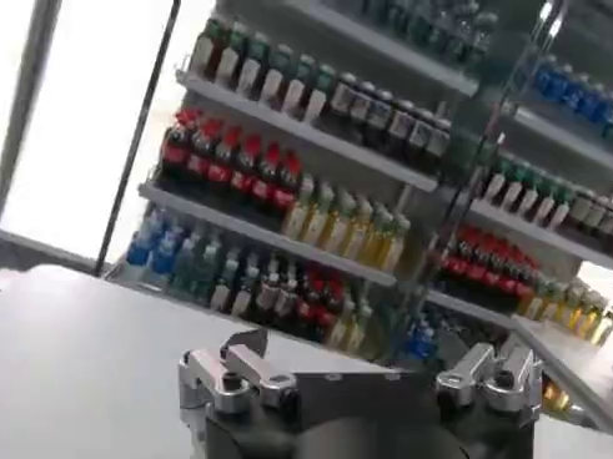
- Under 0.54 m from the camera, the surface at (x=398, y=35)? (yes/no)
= No
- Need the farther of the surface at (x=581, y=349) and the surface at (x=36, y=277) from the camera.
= surface at (x=581, y=349)
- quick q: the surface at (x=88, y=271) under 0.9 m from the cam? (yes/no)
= No
